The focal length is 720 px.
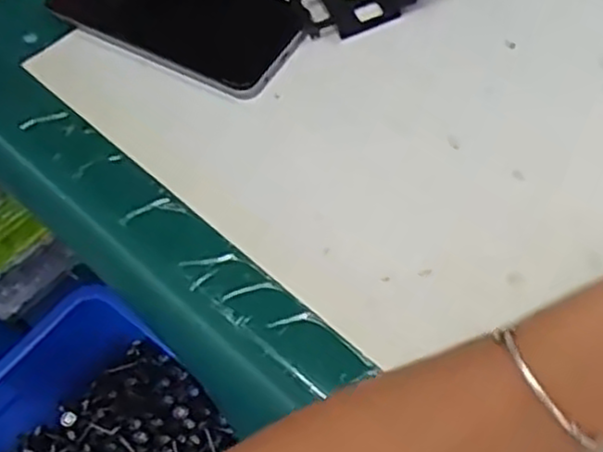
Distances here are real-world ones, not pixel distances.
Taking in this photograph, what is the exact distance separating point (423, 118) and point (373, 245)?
0.085m

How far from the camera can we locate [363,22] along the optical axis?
0.461 metres

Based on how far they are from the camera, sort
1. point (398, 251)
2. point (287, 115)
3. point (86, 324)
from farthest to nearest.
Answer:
point (86, 324) > point (287, 115) > point (398, 251)

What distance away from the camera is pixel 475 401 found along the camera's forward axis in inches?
10.20

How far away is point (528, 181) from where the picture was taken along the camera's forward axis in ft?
1.254

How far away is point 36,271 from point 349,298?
0.617 m

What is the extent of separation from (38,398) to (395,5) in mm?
726

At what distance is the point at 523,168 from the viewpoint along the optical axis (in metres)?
0.388

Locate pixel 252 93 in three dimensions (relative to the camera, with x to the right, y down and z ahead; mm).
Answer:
(-25, -79, 449)

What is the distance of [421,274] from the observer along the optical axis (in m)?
0.367

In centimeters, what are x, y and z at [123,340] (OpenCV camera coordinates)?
(-21.5, 14.7, 100.3)

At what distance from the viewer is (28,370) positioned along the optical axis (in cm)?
94.0

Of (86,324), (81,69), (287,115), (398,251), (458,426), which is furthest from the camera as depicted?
(86,324)

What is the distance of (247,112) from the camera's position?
44.6 centimetres

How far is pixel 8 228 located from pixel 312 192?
52.2 centimetres

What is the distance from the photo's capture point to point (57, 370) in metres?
0.967

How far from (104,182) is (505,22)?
0.251m

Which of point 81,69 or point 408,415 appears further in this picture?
point 81,69

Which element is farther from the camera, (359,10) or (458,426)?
(359,10)

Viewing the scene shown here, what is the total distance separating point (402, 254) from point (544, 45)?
165mm

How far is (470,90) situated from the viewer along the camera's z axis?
416 millimetres

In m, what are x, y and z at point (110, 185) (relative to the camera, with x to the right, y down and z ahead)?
(-0.099, -0.022, 0.435)

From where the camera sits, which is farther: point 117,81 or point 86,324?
point 86,324
